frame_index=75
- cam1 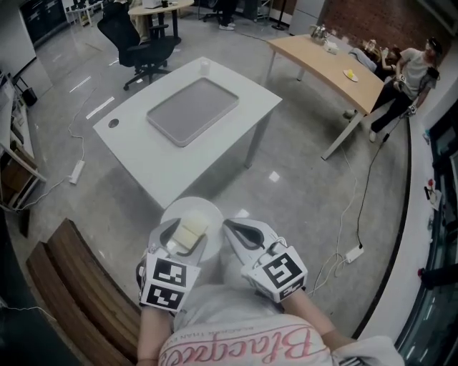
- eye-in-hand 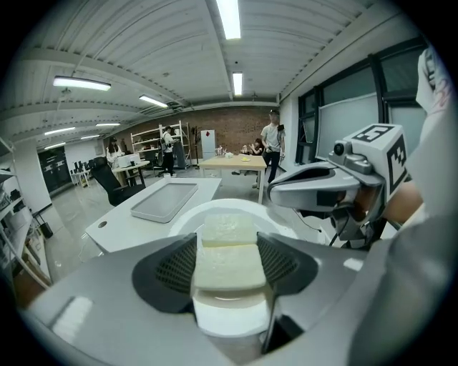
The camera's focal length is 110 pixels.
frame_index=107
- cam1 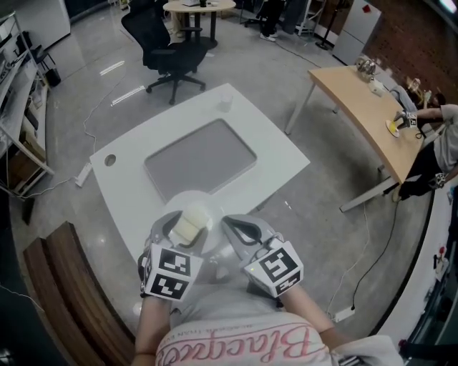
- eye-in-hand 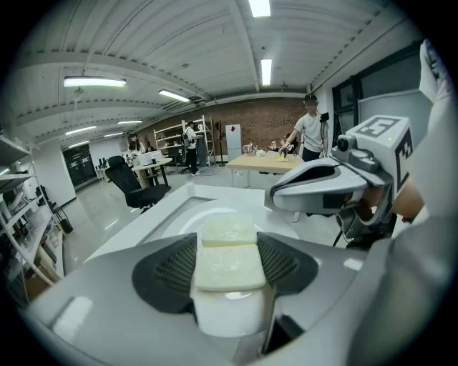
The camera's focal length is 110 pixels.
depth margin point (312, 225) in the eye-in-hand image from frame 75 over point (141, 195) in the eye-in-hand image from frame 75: 57 centimeters
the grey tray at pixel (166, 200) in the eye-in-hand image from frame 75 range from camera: 51 centimeters
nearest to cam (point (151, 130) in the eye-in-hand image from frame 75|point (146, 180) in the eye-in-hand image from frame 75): Point (146, 180) in the eye-in-hand image from frame 75
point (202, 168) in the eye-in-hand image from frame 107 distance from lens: 390 centimeters
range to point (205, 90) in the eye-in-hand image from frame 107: 282 centimeters
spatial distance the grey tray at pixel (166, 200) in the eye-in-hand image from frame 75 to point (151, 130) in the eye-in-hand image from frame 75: 475 centimeters
